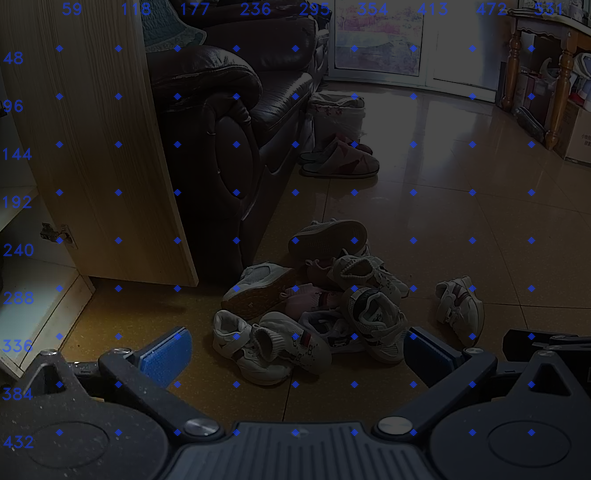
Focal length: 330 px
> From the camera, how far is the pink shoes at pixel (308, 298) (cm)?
The pink shoes at pixel (308, 298) sits about 59 cm away.
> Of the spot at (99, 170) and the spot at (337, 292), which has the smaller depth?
Should be the spot at (99, 170).
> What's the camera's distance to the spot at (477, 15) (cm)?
Estimated at 163 cm.
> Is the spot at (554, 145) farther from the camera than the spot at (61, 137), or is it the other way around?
It's the spot at (554, 145).
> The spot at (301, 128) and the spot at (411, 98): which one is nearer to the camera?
Closer: the spot at (301, 128)
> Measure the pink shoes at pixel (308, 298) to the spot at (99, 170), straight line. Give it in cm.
roughly 42 cm
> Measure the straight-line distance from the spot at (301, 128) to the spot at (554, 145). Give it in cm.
Straight line: 139 cm.
